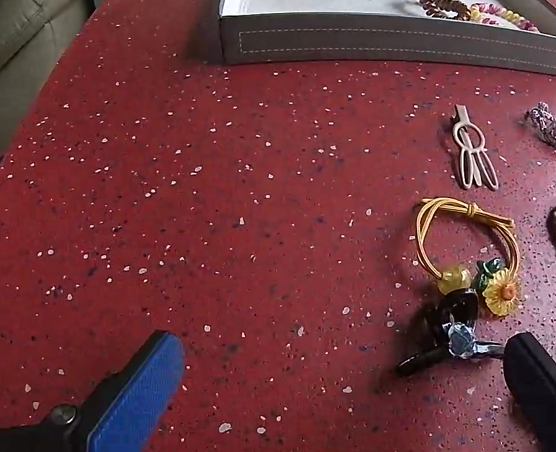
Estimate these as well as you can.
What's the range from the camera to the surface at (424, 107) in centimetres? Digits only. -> 20.8
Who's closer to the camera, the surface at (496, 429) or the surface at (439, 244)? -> surface at (496, 429)
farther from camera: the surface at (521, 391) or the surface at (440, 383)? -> surface at (440, 383)
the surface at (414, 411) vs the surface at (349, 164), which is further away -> surface at (349, 164)
